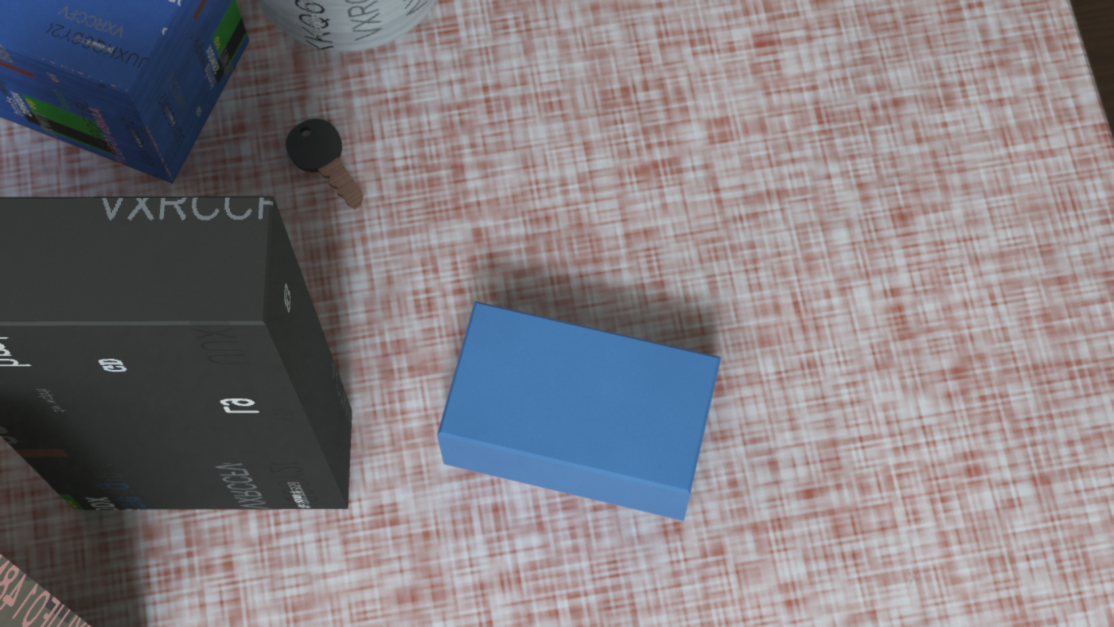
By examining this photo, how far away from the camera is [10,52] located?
627 millimetres

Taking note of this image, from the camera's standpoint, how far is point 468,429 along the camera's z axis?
61.1 cm

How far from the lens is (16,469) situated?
0.646m

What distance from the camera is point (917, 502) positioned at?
63.9 cm

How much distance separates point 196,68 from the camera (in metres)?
0.665

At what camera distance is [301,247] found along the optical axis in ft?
2.214

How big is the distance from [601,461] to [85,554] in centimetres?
18.3

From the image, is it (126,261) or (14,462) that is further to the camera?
(14,462)

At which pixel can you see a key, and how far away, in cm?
[323,157], 68.4 cm

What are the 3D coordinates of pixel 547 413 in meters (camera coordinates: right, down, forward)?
(-0.003, 0.033, 0.613)

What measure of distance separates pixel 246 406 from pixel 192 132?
0.185m

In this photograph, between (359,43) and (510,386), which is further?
(359,43)

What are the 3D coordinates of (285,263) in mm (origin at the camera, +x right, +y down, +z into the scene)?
(-74, -14, 500)

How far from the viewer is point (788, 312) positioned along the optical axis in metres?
0.664

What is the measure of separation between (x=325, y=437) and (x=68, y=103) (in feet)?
0.545

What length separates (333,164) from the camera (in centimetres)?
68.4

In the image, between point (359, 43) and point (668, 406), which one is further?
point (359, 43)

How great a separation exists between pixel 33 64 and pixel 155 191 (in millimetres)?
74
